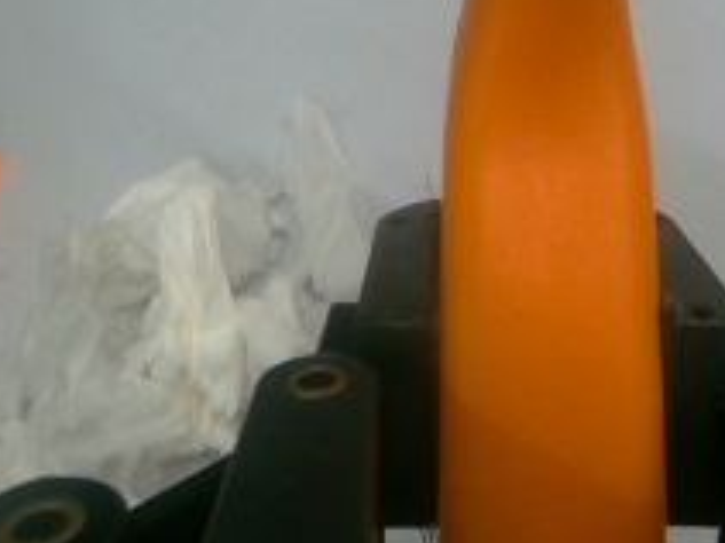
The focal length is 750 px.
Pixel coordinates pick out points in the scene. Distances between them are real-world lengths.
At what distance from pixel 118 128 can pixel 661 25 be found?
17.5 centimetres

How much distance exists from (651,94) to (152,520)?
187mm

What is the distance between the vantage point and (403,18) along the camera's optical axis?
24.1 cm

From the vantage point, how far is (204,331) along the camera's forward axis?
18.1 cm

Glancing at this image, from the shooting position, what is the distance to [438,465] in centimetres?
8.0

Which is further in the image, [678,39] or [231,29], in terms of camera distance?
[231,29]

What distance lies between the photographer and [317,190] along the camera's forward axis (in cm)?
21.9

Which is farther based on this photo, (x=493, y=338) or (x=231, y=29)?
(x=231, y=29)

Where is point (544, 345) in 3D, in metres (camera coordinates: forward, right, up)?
(0.074, 0.018, -0.007)

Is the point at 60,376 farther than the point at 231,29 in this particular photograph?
No

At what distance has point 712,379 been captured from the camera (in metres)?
0.074

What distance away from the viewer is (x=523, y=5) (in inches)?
3.34

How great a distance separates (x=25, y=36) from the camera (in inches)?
10.90

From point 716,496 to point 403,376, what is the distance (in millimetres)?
35

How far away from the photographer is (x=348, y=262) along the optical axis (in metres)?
0.201

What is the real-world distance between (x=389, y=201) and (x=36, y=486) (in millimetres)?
155

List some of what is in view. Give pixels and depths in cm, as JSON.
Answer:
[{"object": "paper", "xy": [156, 307], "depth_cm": 18.6}]

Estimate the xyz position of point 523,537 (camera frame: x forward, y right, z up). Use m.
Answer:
(0.071, 0.015, -0.025)
